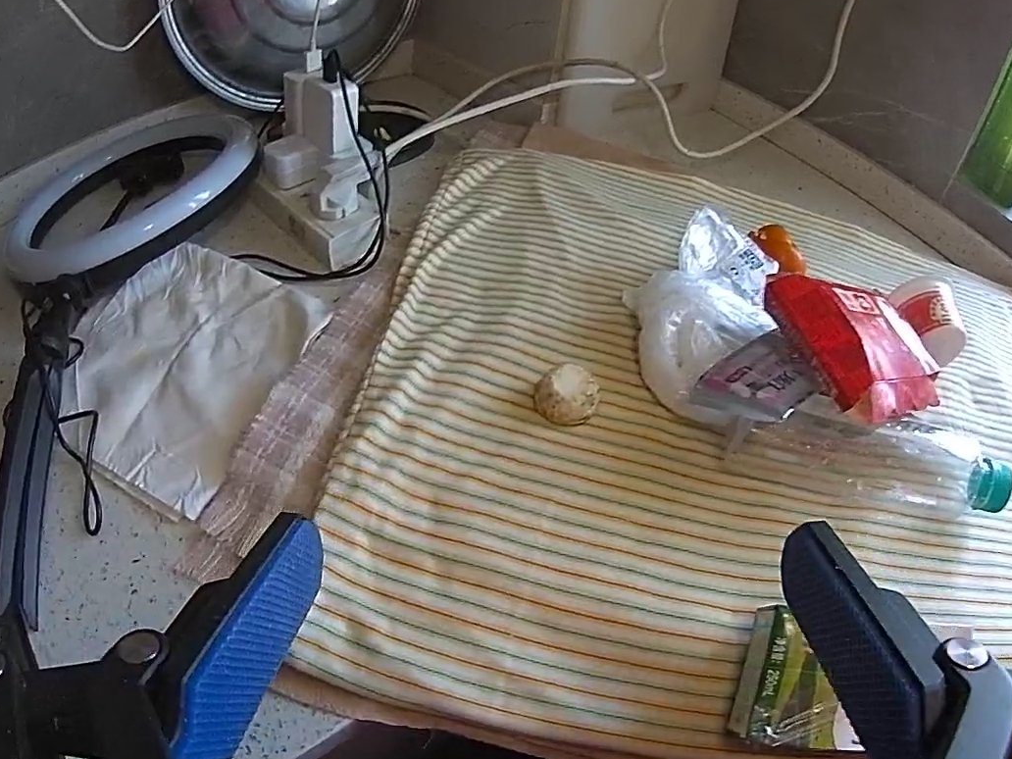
If the striped cloth near 544,563 were slid to the carton near 780,681, which way would it move in the image, down or up? Answer: down
The carton near 780,681 is the goal; which way does the small crumpled ball near 566,396 move relative to the camera: farther or closer? Answer: closer
Quick one: is the carton near 780,681 closer to the lens than the white plastic bag near 691,337, or farther? Answer: closer
Reply with right or left: which side of the carton near 780,681 is the small crumpled ball near 566,396 on in the image? Answer: left
Is the small crumpled ball near 566,396 too wide to be grasped by fingers that can open only to 10 millimetres? True or false? Answer: true
quick one: does the striped cloth near 544,563 move right or left to get to the carton near 780,681? Answer: right
To get to the carton near 780,681, does the small crumpled ball near 566,396 need to travel up or down in the frame? Answer: down
